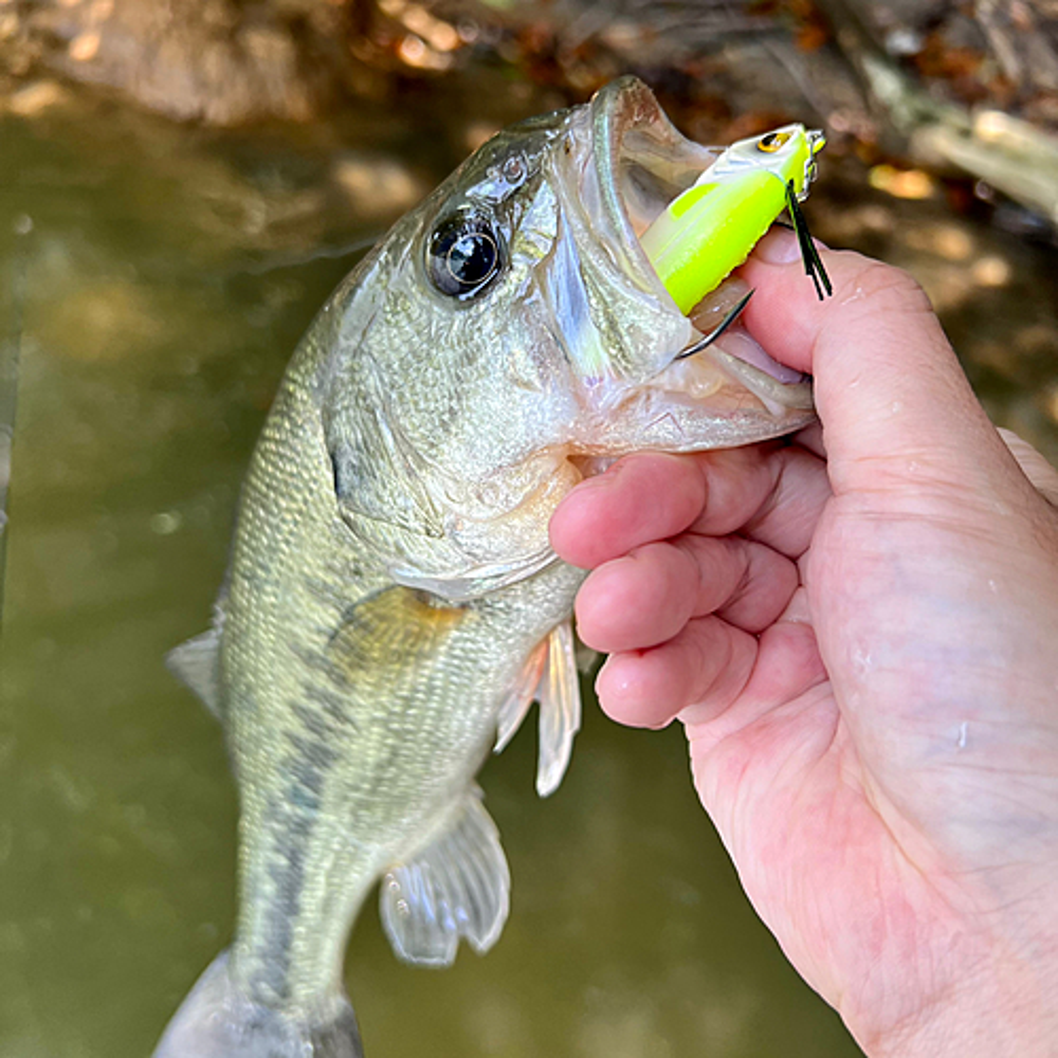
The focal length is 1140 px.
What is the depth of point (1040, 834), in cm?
18.6
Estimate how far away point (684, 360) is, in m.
0.197
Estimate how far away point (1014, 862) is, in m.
0.187
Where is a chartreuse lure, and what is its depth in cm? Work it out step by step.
Position in the image: (735, 214)
Edges: (665, 284), (822, 134)
Span in pixels = sqrt((822 - 665)^2 + (284 - 134)^2) = 217 px
Actual span ≈ 3.7 cm
Distance = focal length * actual span / span in pixels = 1140 * 3.7 / 217 = 19.4 cm
